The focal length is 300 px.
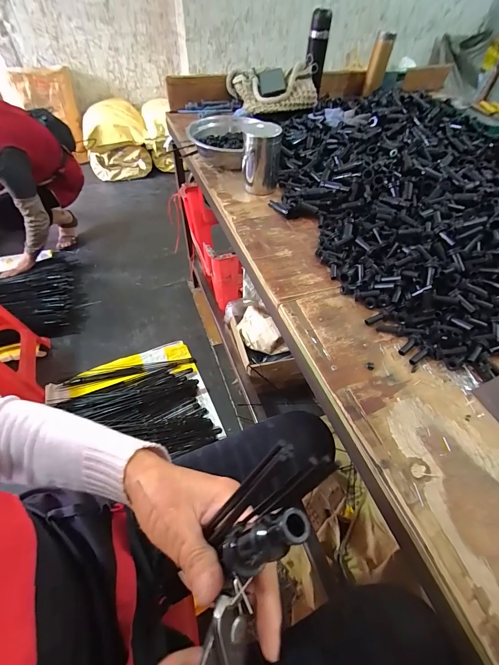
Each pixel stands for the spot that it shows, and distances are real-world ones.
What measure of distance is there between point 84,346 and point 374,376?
1227 millimetres

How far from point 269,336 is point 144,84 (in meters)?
2.236

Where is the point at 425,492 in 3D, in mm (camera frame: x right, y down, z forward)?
(184, 168, 313)

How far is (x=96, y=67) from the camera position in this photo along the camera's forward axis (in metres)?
1.962

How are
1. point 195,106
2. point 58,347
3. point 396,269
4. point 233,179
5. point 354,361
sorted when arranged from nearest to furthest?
point 354,361
point 396,269
point 233,179
point 195,106
point 58,347

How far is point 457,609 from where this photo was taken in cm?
26.3

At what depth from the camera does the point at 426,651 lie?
0.883ft

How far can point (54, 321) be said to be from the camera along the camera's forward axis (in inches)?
48.81

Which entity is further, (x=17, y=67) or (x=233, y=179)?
(x=17, y=67)

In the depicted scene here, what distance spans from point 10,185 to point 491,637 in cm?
165.7

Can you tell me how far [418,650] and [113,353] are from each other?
1.231 meters

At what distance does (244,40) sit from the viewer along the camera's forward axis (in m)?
1.997

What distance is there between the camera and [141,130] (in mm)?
1930

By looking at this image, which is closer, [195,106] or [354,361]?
[354,361]

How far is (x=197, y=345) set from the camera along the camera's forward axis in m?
1.310

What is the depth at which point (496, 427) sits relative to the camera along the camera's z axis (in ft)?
1.179

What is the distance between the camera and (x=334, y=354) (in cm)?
41.8

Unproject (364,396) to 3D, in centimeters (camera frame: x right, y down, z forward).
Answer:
(14.6, 8.1, 37.9)

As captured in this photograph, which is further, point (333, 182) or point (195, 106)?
point (195, 106)

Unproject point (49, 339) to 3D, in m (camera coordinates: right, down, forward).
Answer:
(-0.852, 0.032, 1.275)

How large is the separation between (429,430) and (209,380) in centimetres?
90.1

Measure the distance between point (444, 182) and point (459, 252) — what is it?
0.196 metres

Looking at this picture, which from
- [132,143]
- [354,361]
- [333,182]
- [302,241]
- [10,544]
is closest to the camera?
[10,544]
